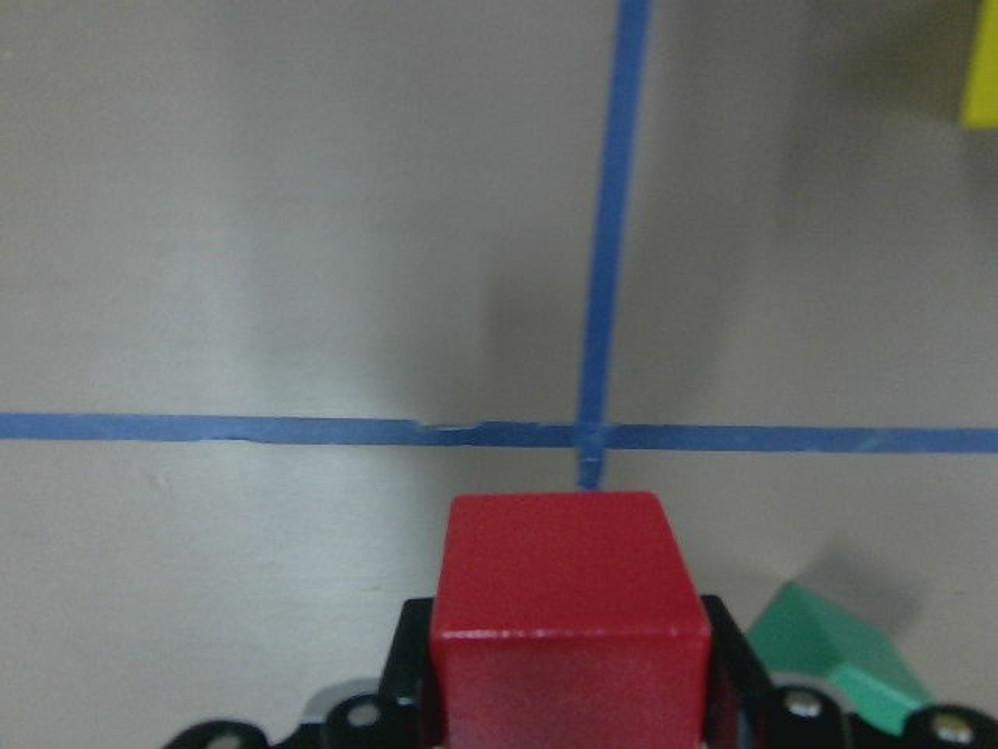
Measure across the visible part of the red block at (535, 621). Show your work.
Actual size ~ 4.9 cm
Endpoints: (434, 621), (707, 621)
Size in pixels = 707 - 434 = 273 px
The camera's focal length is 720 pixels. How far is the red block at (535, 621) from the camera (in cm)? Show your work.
Depth = focal length * actual size / size in pixels = 720 * 4.9 / 273 = 12.9 cm
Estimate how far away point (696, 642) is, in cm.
12.9
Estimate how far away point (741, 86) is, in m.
0.227
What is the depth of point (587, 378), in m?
0.255
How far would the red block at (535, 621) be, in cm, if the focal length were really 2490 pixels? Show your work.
Depth = focal length * actual size / size in pixels = 2490 * 4.9 / 273 = 44.7 cm
